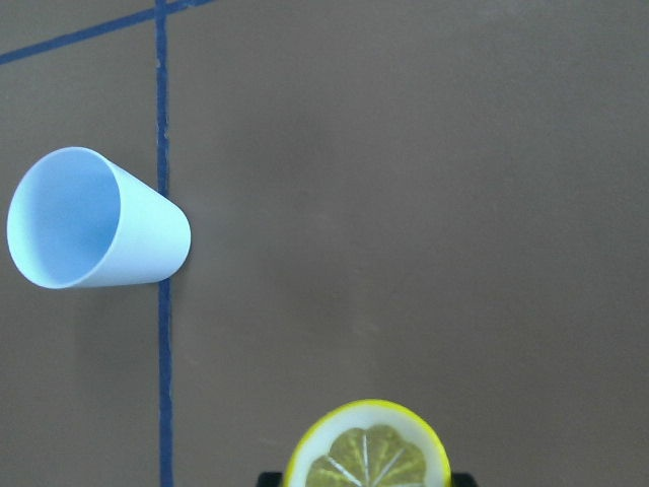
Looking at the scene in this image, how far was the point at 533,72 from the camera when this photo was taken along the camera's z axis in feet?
0.914

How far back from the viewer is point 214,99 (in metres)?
0.336

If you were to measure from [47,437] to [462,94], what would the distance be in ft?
1.188

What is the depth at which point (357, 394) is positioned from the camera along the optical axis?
27.5 cm

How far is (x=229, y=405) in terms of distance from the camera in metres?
0.295

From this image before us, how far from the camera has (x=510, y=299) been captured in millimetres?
261

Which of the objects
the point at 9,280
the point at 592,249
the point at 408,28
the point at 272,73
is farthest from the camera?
the point at 9,280

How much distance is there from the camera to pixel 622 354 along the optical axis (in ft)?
0.796

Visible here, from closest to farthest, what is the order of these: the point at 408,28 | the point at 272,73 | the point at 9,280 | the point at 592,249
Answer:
1. the point at 592,249
2. the point at 408,28
3. the point at 272,73
4. the point at 9,280

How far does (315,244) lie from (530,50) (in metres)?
0.175

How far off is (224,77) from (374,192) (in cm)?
14.2

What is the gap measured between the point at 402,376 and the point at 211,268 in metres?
0.142

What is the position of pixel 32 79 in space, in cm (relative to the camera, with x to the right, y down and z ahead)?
(-24.3, -13.5, 38.8)

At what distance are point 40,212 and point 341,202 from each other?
0.180 metres

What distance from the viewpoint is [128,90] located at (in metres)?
0.359

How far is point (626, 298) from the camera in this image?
0.808 ft

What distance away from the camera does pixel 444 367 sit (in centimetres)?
26.5

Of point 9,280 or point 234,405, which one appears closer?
point 234,405

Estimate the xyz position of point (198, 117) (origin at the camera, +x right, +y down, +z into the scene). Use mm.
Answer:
(-92, -90, 337)

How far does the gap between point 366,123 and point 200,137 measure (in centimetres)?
12.0

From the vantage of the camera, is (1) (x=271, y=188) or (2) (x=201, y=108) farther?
(2) (x=201, y=108)

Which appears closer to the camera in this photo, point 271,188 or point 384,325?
point 384,325

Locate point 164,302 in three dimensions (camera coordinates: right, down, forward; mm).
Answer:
(-109, 41, 319)
